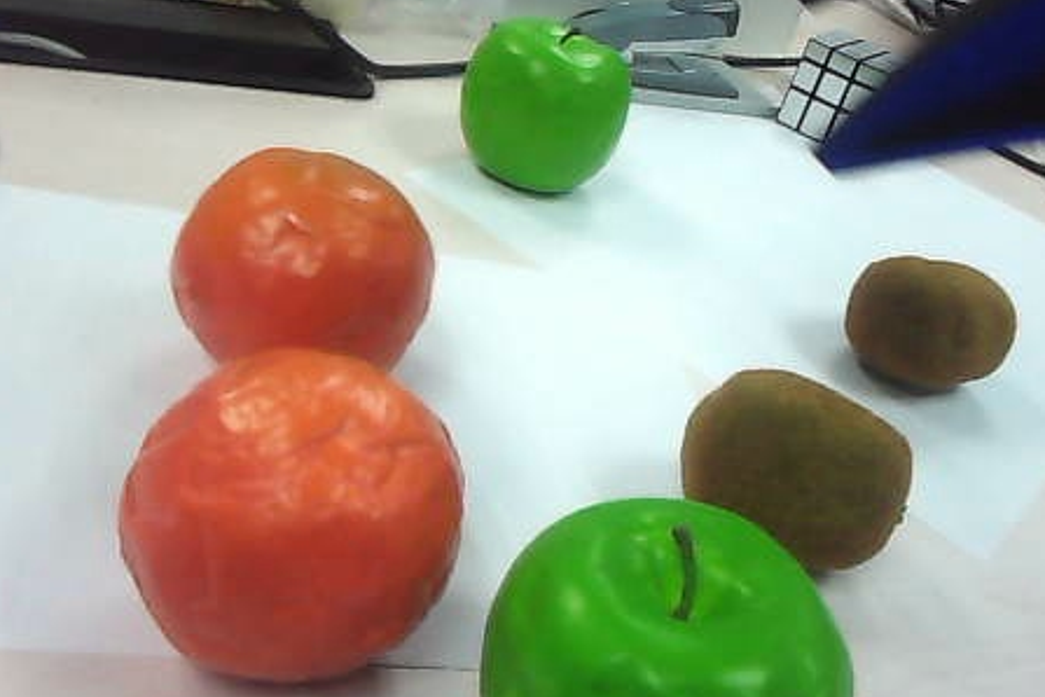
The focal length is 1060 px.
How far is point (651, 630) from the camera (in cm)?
21.3
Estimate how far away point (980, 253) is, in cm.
61.4
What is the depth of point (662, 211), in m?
0.54
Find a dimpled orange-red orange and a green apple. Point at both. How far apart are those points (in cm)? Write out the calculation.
Dimpled orange-red orange: at (293, 494), depth ≈ 22.6 cm
Green apple: at (667, 674), depth ≈ 20.5 cm
Difference in the image plane ≈ 8.4 cm
Depth difference = 22.6 − 20.5 = 2.1 cm
Total distance = √(difference in the image plane² + depth difference²) = √(8.4² + 2.1²) = 8.7 cm
